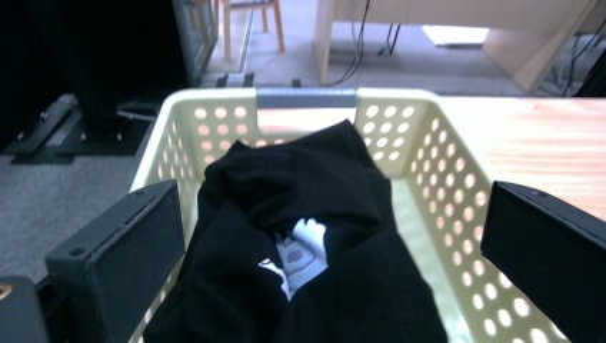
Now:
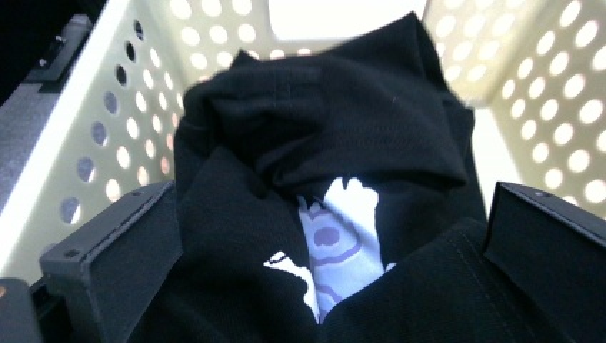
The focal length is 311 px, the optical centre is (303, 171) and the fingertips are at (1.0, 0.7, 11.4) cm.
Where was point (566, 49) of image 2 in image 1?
[436, 143]
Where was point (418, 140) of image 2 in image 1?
[349, 196]
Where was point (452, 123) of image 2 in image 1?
[372, 187]
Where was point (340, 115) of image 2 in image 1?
[303, 180]
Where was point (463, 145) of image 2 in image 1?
[381, 200]
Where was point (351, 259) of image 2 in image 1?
[309, 266]
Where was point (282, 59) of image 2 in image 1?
[265, 146]
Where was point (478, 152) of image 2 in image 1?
[398, 208]
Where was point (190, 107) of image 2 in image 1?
[211, 175]
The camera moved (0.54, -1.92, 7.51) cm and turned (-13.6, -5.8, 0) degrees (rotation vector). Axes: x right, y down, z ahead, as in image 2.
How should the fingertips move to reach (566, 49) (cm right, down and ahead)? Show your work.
Same point in image 1: (436, 143)
Lens distortion: small
With the camera's turn undone = (436, 143) rotated by (13.6, 5.8, 0) degrees = (484, 62)
Disparity in x = 484 − 566 = -82 px
Pixels from centre = 484 − 303 = 181 px
Depth = (focal length × move right − pixels from centre × move ahead) / disparity = (311 × 0.54 − 181 × 7.51) / (-82) = (167.94 − 1359.31) / (-82) = -1191.37 / (-82) = 14.5 cm
Right of the camera ≈ 12.4 cm
Down from the camera ≈ -5.8 cm
Offset = (right, down, depth) − fingertips = (12.4, -5.8, 14.5) − (1.0, 0.7, 11.4) = (11.4, -6.5, 3.1) cm
If I closed now, would that point be between the fingertips? no
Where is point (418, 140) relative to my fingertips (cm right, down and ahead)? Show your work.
Same point in image 1: (349, 196)
Lens distortion: small
With the camera's turn undone = (349, 196) rotated by (13.6, 5.8, 0) degrees = (383, 121)
Disparity in x = 383 − 418 = -35 px
Pixels from centre = 383 − 303 = 80 px
Depth = (focal length × move right − pixels from centre × move ahead) / disparity = (311 × 0.54 − 80 × 7.51) / (-35) = (167.94 − 600.8) / (-35) = -432.86 / (-35) = 12.4 cm
Right of the camera = (x − centre x) × depth / focal length = (418 − 303) × 12.4 / 311 = 4.6 cm
Down from the camera = (y − centre y) × depth / focal length = (140 − 171) × 12.4 / 311 = -1.2 cm
Offset = (right, down, depth) − fingertips = (4.6, -1.2, 12.4) − (1.0, 0.7, 11.4) = (3.6, -1.9, 1.0) cm
If I closed now, would that point be between the fingertips? no
